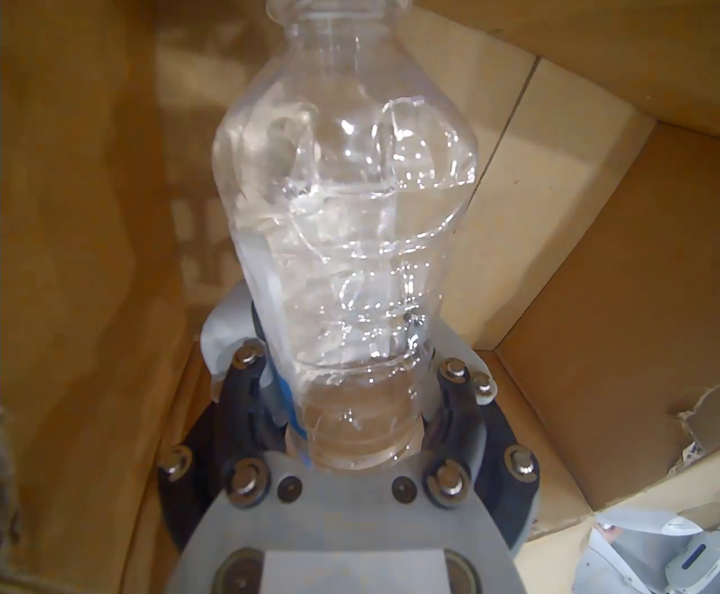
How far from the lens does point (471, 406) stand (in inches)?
3.05

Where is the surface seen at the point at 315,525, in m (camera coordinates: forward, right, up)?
(0.054, -0.007, -0.047)

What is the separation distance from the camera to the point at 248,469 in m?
0.06

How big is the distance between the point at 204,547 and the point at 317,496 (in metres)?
0.03

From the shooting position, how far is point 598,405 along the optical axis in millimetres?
223

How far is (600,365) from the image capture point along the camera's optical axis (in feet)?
0.74

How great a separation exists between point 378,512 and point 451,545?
1.6 centimetres

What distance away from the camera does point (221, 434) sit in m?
0.07

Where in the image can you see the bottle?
(343,225)

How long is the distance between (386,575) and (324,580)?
0.040 feet

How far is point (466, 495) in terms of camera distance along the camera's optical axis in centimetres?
5.7

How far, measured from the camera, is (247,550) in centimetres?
5.2

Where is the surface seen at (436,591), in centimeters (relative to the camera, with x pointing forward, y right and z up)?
(4.7, 1.7, -5.6)

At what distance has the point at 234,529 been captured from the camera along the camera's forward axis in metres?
0.05
